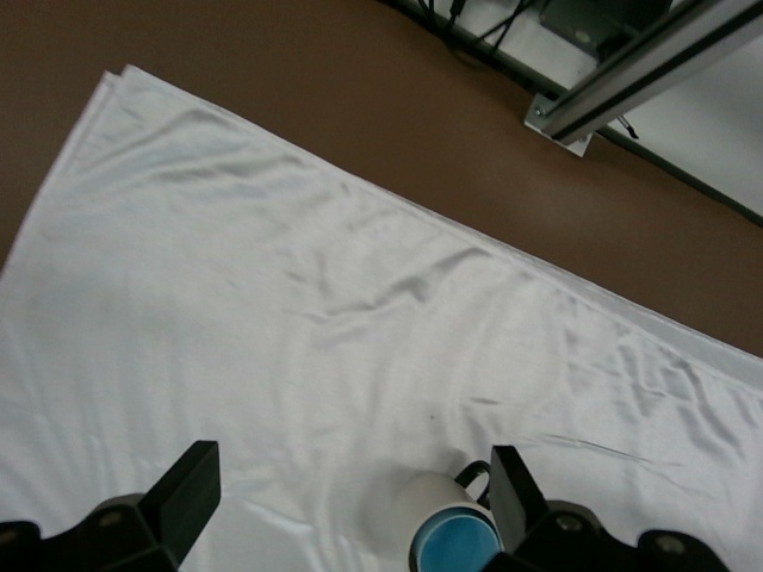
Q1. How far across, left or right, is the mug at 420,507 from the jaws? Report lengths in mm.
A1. 42 millimeters to the right

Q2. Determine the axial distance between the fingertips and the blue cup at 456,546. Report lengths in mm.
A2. about 218 millimeters

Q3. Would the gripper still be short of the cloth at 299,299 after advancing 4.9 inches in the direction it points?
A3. yes

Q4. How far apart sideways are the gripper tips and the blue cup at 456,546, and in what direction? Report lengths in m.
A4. 0.071 meters to the right

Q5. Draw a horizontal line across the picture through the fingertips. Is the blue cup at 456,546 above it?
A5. no

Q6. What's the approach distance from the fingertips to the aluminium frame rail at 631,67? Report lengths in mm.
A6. about 222 millimeters

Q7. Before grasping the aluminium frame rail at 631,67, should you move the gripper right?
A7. yes

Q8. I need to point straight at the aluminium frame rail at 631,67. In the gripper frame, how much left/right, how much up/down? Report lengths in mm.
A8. 207 millimeters to the right, 223 millimeters up

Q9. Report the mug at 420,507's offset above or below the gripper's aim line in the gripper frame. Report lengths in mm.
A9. 162 millimeters down

